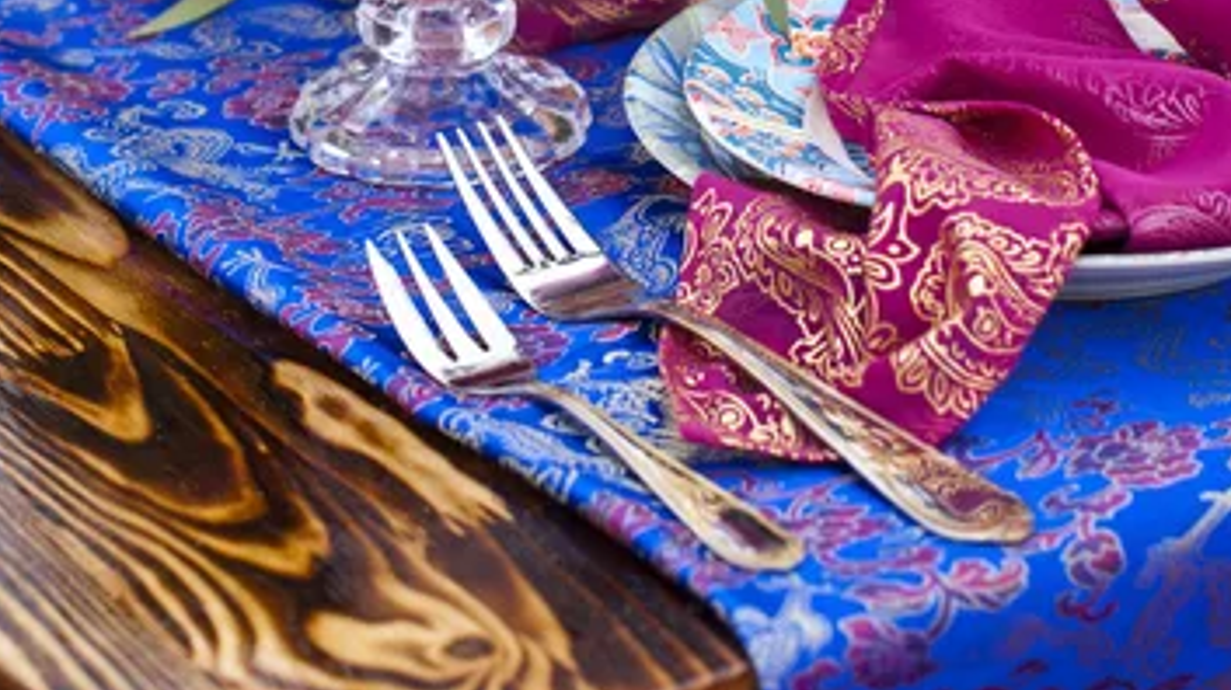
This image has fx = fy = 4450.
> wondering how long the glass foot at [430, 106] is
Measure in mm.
around 79 mm
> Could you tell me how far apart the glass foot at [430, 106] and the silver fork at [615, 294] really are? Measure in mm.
around 126 mm
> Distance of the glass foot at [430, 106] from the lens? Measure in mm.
around 1185 mm
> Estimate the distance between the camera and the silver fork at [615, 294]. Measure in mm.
around 1075 mm
